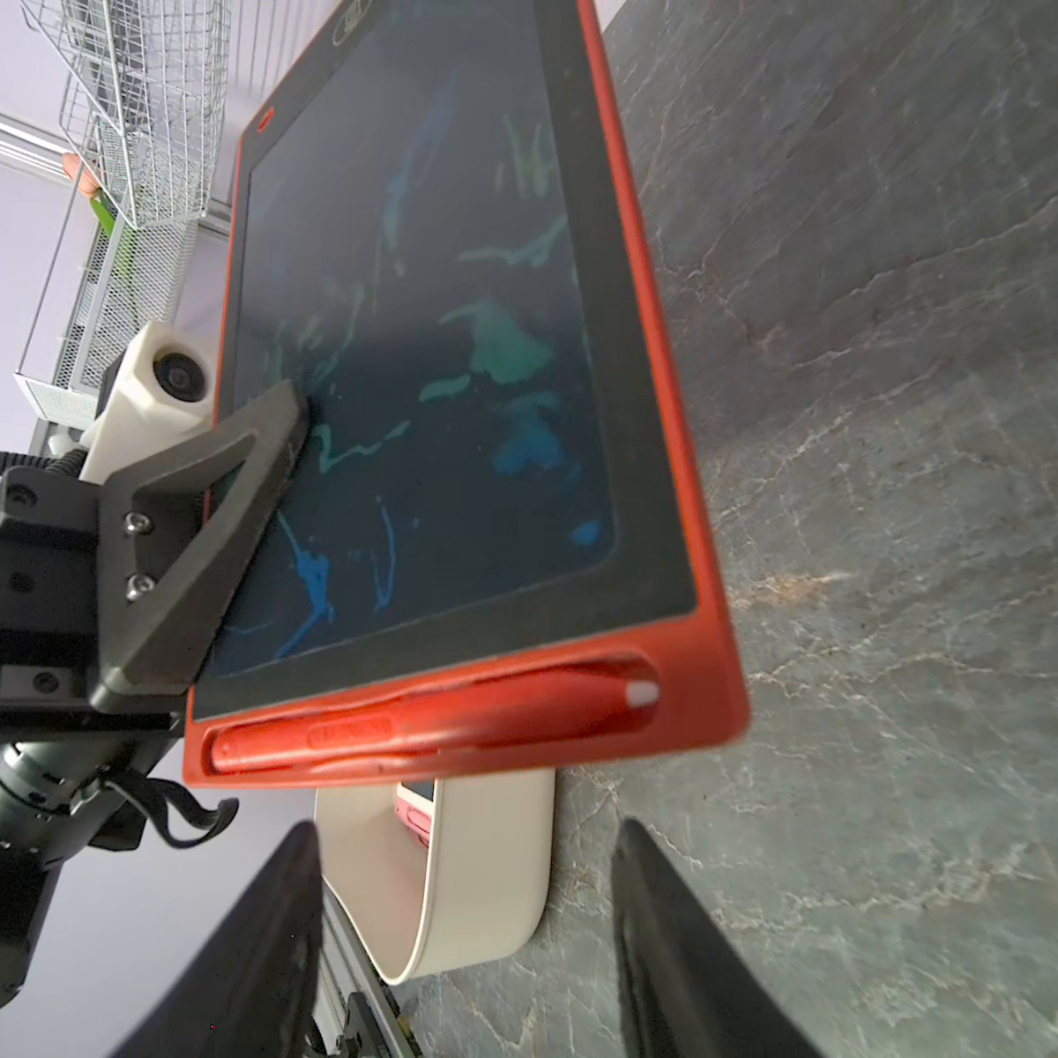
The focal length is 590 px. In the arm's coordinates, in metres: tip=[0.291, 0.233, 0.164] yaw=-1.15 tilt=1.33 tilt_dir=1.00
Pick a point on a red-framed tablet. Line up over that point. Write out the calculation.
Red-framed tablet: pixel (476, 614)
Where the gripper would land: (1022, 858)
Error right in the picture ≈ 0.017 m (as if seen from straight overhead; perspective puts the point's pixel left of the landing spot)
Error up in the picture ≈ 0.031 m
Picture right, in the arm's axes = (cos(yaw), sin(yaw)) = (cos(-1.15), sin(-1.15)) = (0.408, -0.913)
Picture up, in the arm's axes = (-sin(yaw), cos(yaw)) = (0.913, 0.408)
Move = error right · picture right + error up · picture up = 0.017 · (0.408, -0.913) + 0.031 · (0.913, 0.408) = (0.035, -0.003) m
New position = tip + move = (0.291, 0.233) + (0.035, -0.003) = (0.326, 0.230) m
Length of the move = √(0.035² + (-0.003)²) = 0.035 m
Already lined up (within 0.02 m)? 0.035 ≥ 0.02, so no
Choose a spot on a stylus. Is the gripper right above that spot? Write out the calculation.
Stylus: pixel (559, 703)
Where the gripper would land: (1022, 858)
Error right in the picture ≈ 0.028 m (as if seen from straight overhead; perspective puts the point's pixel left of the landing spot)
Error up in the picture ≈ 0.017 m
Picture right, in the arm's axes = (cos(yaw), sin(yaw)) = (cos(-1.15), sin(-1.15)) = (0.408, -0.913)
Picture up, in the arm's axes = (-sin(yaw), cos(yaw)) = (0.913, 0.408)
Move = error right · picture right + error up · picture up = 0.028 · (0.408, -0.913) + 0.017 · (0.913, 0.408) = (0.027, -0.019) m
New position = tip + move = (0.291, 0.233) + (0.027, -0.019) = (0.318, 0.214) m
Length of the move = √(0.027² + (-0.019)²) = 0.033 m
Lined up (within 0.02 m)? 0.033 ≥ 0.02, so no
